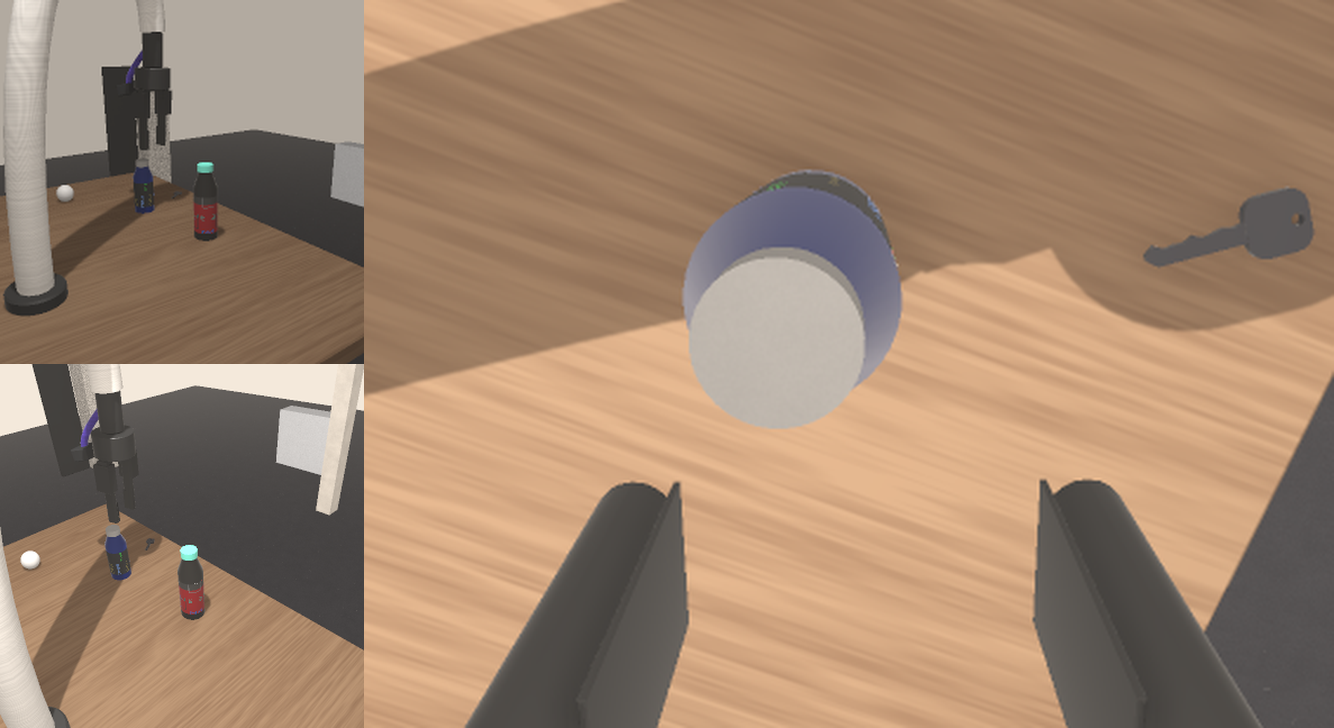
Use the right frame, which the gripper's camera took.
**Question:** what depth is the key @ 1252,232 at
Use cm. Return JSON.
**Answer:** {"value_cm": 26.1}

**Question:** Less than 46 cm between the lens and the spot at pixel 855,420? Return JSON.
**Answer:** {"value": true}

**Question:** Is the distance from the camera to the bottle @ 791,300 smaller than the distance from the camera to the spot at pixel 852,545? Return JSON.
**Answer:** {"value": true}

**Question:** The key @ 1252,232 is how far from the bottle @ 791,300 in cm? Return JSON.
**Answer:** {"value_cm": 17.7}

**Question:** Could you figure out which of the spot at pixel 984,161 and the spot at pixel 849,338 is farther away? Return JSON.
**Answer:** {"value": "spot at pixel 984,161"}

**Question:** 60 cm — is the spot at pixel 862,710 closer than that to the camera? Return JSON.
**Answer:** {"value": true}

**Question:** How far do you reckon the spot at pixel 849,338 is from the spot at pixel 452,535 in cm? Return JSON.
**Answer:** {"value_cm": 20.4}

